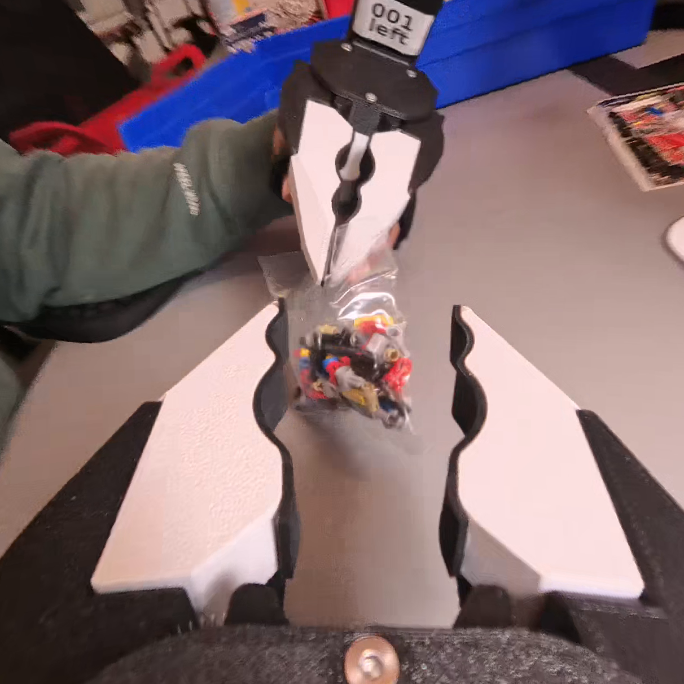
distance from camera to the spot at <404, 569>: 7.3 inches.
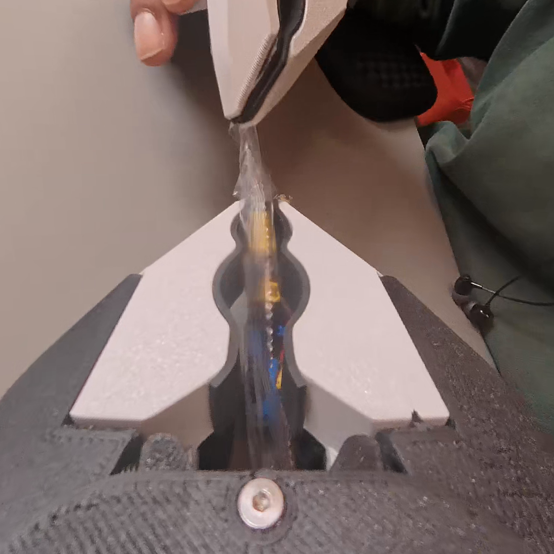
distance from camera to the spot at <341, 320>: 3.3 inches.
